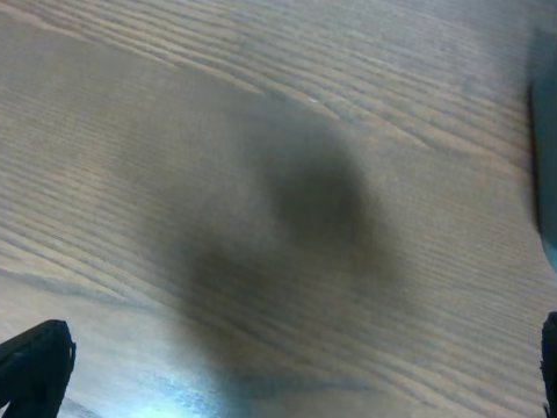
<question>Which one is closer to the lens, point 88,300 or point 286,91, in this image?</question>
<answer>point 88,300</answer>
<question>Point 20,112: less than 20 centimetres from camera? Reply YES or NO.</question>
<answer>NO</answer>
<question>For this photo, is point 192,393 or point 407,66 closer to the camera?</question>
<answer>point 192,393</answer>
<question>Quick check: how far is point 286,91 from point 407,66, in cm?</question>
<answer>11.0 centimetres</answer>
<question>How far is point 217,238 from where the picture was taken, in cm?</question>
<answer>25.4 centimetres</answer>
